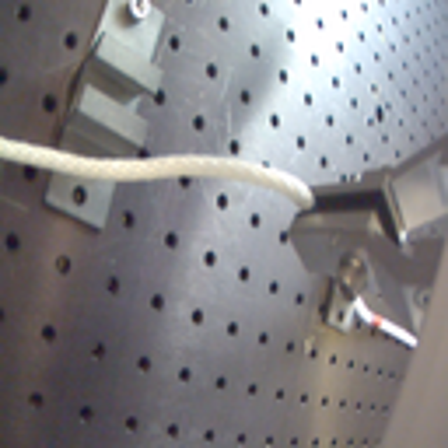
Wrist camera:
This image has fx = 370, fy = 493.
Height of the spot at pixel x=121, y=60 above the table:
28 mm
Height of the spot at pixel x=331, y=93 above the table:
0 mm
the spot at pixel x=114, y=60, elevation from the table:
28 mm
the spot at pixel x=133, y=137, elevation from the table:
28 mm
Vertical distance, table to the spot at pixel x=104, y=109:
28 mm
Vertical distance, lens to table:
167 mm
